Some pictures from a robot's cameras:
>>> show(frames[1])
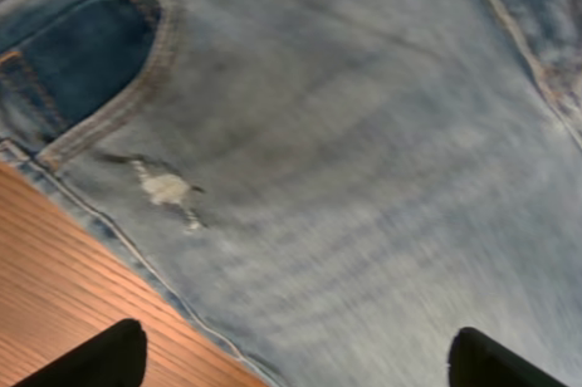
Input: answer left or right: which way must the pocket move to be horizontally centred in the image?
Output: Right.
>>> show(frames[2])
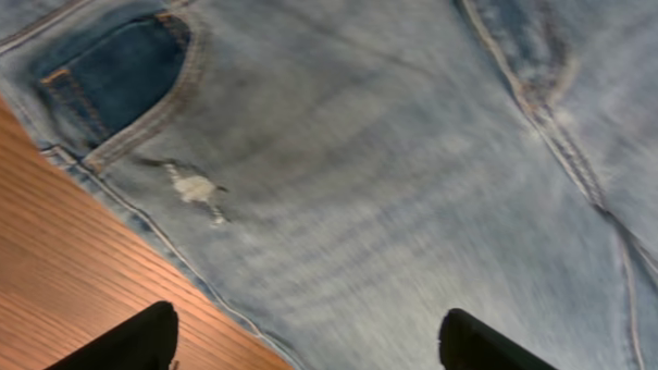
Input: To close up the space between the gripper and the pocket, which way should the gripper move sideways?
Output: Left.
